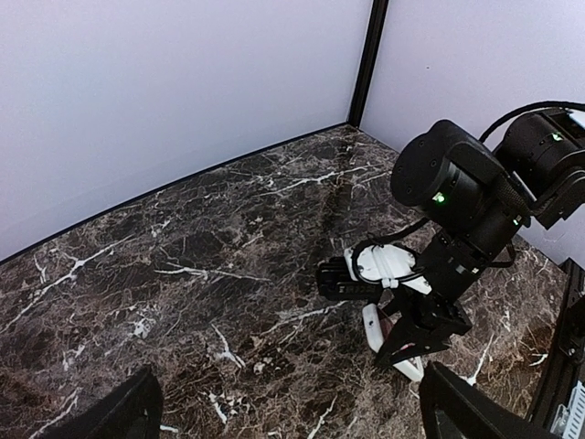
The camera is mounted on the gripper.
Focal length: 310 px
[request] Can you measure the point at [313, 174] to the point at [104, 318] in meters? Round it. Reply in plain English.
[reply] ~0.48 m
[request] Which is closer: the point at [104, 318], the point at [252, 150]? Reply in plain English.
[reply] The point at [104, 318] sits closer.
[request] Depth reading at the point at [285, 187] in meters? Round it. Reply in plain English.
[reply] 0.60 m or so.
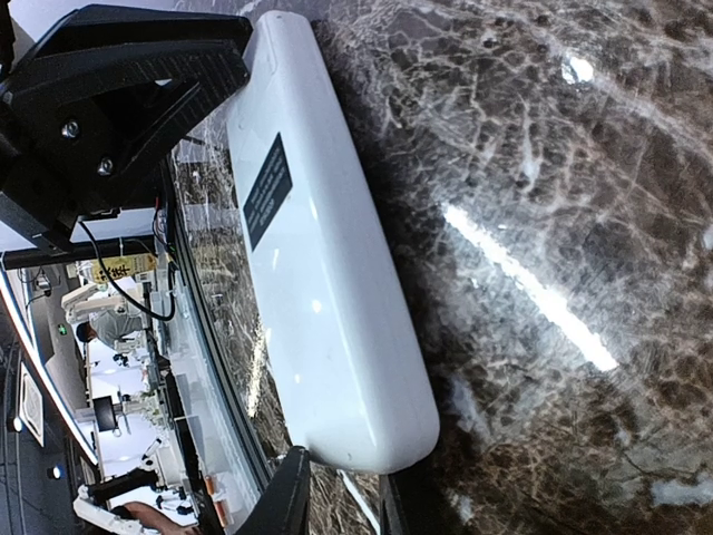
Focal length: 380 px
[request] Can you measure the point at [32, 328] to the point at [656, 89] in meters? Round it. Reply in plain English.
[reply] ~1.14 m
[request] Which is closer: the point at [32, 328], the point at [301, 451]? Reply in plain English.
[reply] The point at [301, 451] sits closer.
[request] Depth reading at the point at [506, 263] in meters? Round it. Reply in plain English.
[reply] 0.06 m or so.
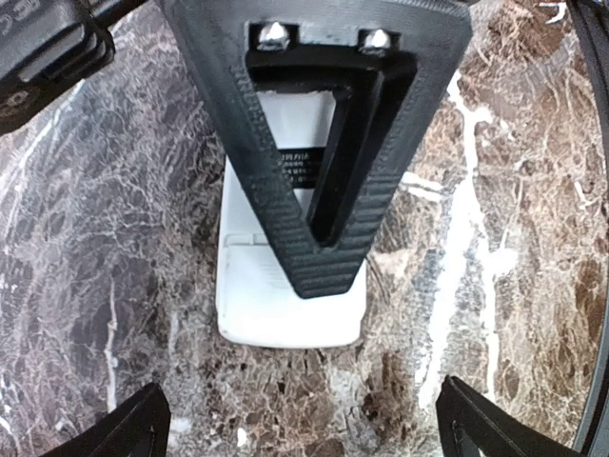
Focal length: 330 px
[request] Can you measure the point at [310, 266] to the point at [431, 217] in meters? Round it. Reply in plain English.
[reply] ~0.07 m
[request] Which is closer: the point at [42, 232], the point at [310, 266]? Reply in plain English.
[reply] The point at [310, 266] sits closer.
[request] Depth reading at the point at [431, 217] in meters? Round it. Reply in plain English.
[reply] 0.13 m or so.
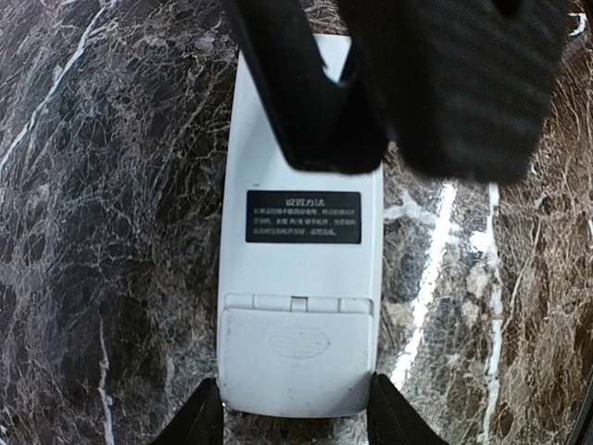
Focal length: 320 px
[request] Can you measure the point at [188, 314] to the point at [359, 184] in meters? Round it. Reply in plain English.
[reply] ~0.08 m
[request] Which is closer: the point at [209, 71], the point at [355, 233]? Reply in plain English.
[reply] The point at [355, 233] sits closer.
[request] Depth reading at the point at [359, 184] in meters? Round it. Reply in plain English.
[reply] 0.10 m or so.
